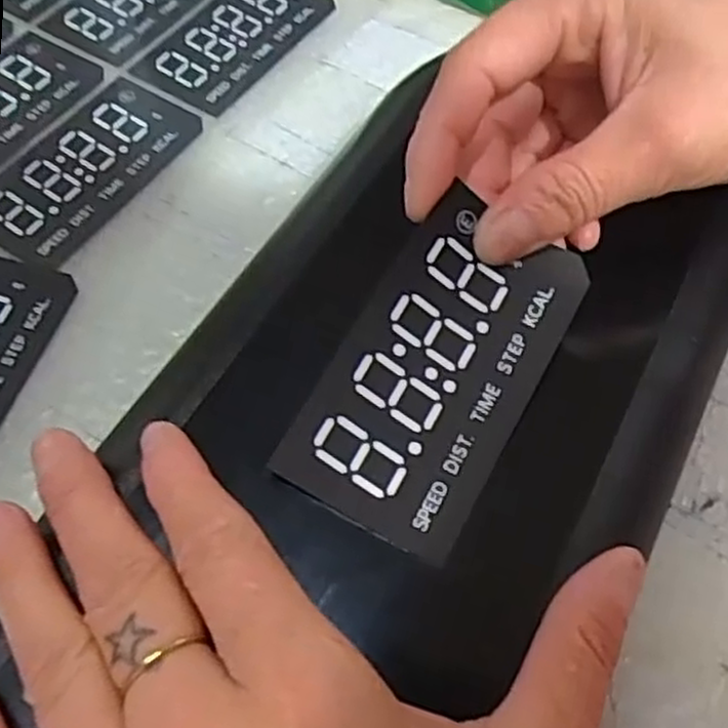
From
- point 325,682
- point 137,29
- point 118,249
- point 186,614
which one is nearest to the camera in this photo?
point 325,682

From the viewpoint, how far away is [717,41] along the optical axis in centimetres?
19.3

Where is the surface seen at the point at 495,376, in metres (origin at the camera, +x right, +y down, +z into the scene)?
(0.035, 0.003, 0.210)

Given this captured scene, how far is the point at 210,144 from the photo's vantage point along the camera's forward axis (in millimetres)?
324

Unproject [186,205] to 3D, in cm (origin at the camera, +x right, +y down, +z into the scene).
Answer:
(-6.8, -6.1, 30.8)

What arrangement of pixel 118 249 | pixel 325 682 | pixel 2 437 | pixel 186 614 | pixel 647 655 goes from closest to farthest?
pixel 325 682 < pixel 186 614 < pixel 647 655 < pixel 2 437 < pixel 118 249

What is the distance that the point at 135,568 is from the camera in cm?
17.1

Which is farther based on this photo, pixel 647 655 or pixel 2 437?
pixel 2 437

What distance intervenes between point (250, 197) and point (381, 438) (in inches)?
5.72

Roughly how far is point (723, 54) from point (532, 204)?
5.9 cm

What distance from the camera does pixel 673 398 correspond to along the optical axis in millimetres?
221

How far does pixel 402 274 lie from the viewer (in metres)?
0.212

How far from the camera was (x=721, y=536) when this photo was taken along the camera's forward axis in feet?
0.794

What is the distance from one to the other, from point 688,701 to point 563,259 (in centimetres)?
12.8

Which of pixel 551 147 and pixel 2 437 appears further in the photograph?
pixel 2 437

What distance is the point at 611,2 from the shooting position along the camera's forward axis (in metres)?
0.197

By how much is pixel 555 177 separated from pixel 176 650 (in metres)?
0.142

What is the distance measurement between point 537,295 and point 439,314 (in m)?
0.028

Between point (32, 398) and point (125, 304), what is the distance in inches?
1.76

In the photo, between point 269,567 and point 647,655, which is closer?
point 269,567

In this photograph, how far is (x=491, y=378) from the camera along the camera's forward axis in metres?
0.210

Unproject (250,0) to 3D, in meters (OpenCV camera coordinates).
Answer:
(-0.052, -0.167, 0.365)

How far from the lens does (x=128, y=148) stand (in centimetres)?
32.2
